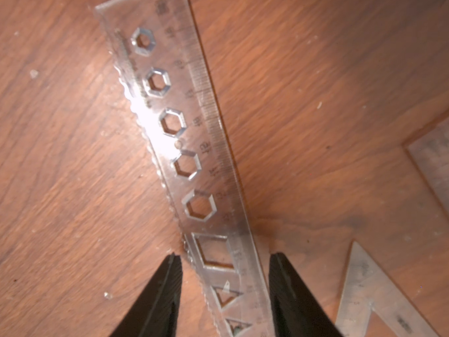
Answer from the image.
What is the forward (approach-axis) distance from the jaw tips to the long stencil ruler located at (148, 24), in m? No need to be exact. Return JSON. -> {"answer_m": 0.02}
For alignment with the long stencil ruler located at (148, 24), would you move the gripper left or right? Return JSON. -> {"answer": "left"}
